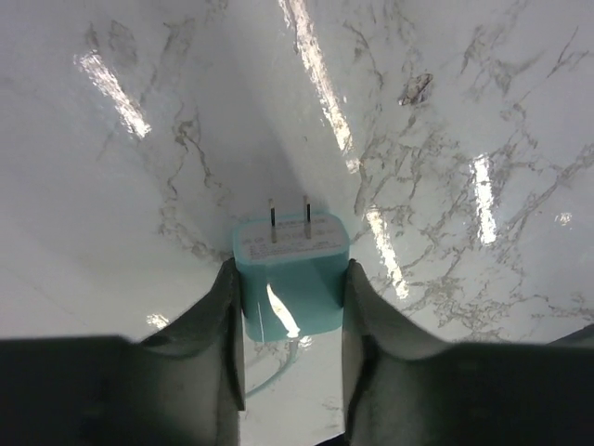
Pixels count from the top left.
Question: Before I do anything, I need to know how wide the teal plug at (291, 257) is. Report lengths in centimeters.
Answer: around 3.9 cm

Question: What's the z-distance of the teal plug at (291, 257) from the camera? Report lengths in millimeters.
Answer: around 127 mm

